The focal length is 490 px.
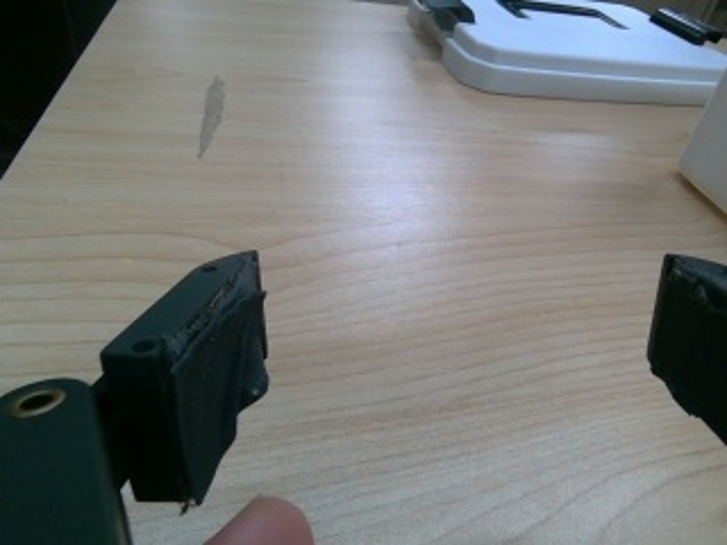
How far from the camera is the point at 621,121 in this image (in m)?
0.327

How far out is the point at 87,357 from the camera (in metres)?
0.141

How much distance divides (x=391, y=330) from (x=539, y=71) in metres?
0.258

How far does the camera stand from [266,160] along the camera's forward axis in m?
0.231

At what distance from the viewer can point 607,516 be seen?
0.387 feet

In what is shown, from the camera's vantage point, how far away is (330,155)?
240 millimetres

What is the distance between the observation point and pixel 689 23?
1.379 ft

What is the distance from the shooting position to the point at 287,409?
0.440 feet

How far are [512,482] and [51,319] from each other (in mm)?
137

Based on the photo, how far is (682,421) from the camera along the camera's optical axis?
0.142 meters

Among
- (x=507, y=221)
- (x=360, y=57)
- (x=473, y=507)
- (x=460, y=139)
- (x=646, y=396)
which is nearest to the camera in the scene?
(x=473, y=507)

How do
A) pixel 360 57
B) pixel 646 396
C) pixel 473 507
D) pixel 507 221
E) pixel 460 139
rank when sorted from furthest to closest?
pixel 360 57
pixel 460 139
pixel 507 221
pixel 646 396
pixel 473 507

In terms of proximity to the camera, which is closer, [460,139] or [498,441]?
[498,441]

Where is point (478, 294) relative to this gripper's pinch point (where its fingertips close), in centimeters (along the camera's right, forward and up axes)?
(2.1, 6.6, -0.6)

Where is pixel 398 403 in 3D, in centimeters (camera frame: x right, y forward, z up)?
(1.0, 13.8, -3.7)

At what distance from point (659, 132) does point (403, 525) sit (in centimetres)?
32.2

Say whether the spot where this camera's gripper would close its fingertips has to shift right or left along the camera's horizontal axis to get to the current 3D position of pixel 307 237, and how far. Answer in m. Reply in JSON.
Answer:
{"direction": "left", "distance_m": 0.041}

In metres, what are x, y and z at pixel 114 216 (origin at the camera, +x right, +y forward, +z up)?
(-0.090, 0.188, 0.020)

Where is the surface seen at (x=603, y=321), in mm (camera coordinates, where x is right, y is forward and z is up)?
(87, 172, -18)

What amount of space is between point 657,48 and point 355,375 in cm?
39.2

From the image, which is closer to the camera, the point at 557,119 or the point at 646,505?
the point at 646,505

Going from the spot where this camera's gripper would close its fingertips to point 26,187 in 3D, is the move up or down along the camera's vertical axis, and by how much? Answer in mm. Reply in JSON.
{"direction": "up", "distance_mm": 34}

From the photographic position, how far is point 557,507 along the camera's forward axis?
0.119 meters

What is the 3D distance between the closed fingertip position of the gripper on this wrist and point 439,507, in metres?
0.055

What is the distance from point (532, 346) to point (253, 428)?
0.091 m

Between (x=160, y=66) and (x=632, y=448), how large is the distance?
0.306 metres

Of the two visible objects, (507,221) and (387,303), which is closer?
(387,303)
